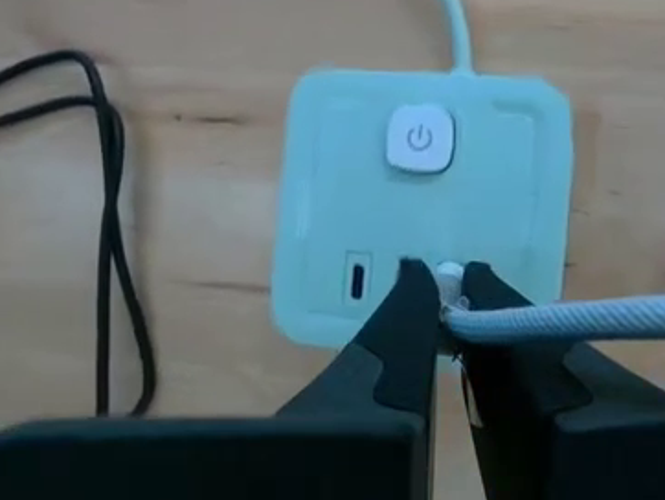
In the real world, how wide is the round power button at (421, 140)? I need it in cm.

1.5 cm or so.

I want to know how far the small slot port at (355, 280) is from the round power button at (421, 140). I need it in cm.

I get 3.5 cm.

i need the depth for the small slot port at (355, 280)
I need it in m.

It's 0.138 m away.

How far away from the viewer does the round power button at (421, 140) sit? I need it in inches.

It's roughly 5.3 in from the lens.

